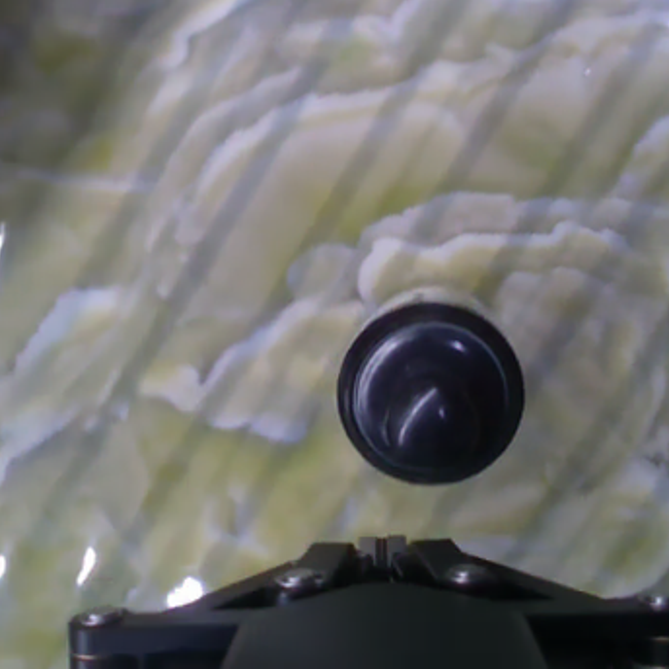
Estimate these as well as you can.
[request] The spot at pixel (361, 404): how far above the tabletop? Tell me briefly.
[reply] Its height is 117 millimeters.
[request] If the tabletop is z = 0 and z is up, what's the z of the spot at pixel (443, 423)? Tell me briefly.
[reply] It's 132 millimeters up.
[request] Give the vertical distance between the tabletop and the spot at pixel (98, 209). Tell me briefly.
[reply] It's 0 millimeters up.
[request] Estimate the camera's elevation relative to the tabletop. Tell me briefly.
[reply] It's 403 millimeters up.
